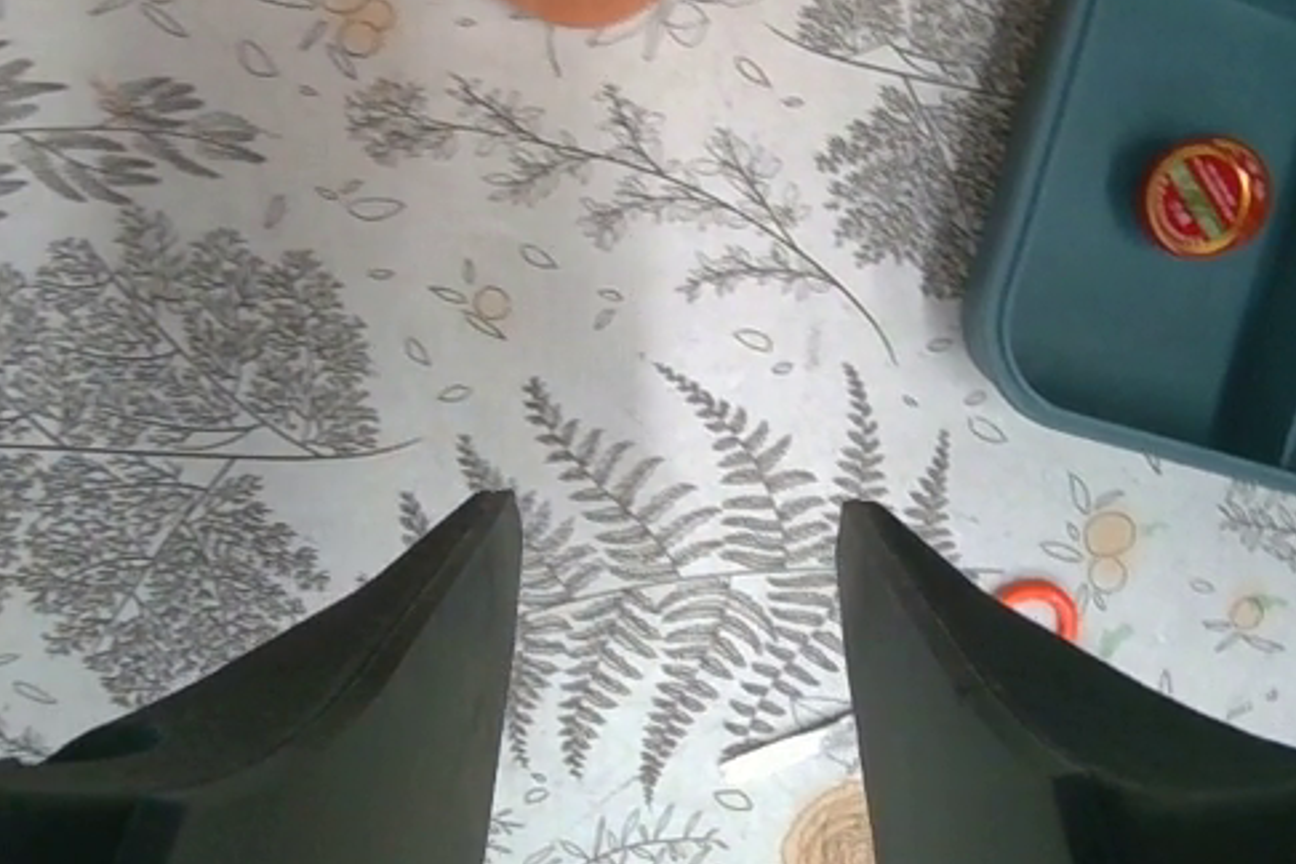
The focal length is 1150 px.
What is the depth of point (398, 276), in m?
0.25
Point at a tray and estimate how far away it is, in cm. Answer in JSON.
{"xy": [1254, 9], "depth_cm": 26.6}
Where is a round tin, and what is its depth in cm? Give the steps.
Pixel: (1206, 188)
Edge pixels: (1205, 137), (1205, 257)
Size in the image = 257 - 137 = 120 px
Actual size ~ 2.6 cm
Depth = focal length * actual size / size in the image = 1150 * 2.6 / 120 = 24.9 cm
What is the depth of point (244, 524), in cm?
24.9
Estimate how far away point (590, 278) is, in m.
0.25
